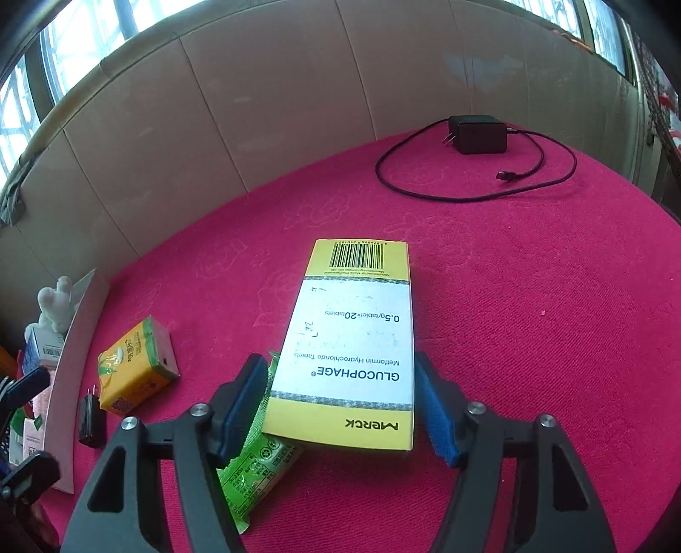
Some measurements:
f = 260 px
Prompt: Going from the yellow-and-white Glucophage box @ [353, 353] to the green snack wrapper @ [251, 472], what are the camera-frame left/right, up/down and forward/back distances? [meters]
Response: 0.046 meters to the left, 0.059 meters down, 0.011 meters back.

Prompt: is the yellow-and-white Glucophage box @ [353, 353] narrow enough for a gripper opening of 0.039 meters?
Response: Nope.

